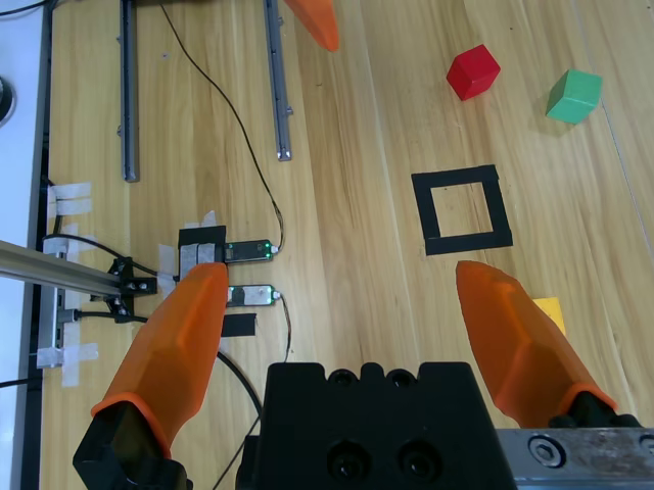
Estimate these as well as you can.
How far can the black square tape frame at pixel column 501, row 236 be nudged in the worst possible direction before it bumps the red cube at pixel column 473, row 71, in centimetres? 9 cm
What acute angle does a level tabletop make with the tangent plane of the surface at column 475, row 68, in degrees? 1 degree
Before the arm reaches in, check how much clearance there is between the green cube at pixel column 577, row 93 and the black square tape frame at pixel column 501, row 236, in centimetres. 9 cm
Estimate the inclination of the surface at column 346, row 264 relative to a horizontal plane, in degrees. 0 degrees
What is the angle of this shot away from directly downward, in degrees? 14 degrees
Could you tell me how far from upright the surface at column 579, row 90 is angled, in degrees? 90 degrees
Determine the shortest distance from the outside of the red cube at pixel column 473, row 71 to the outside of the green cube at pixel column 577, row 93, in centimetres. 7 cm
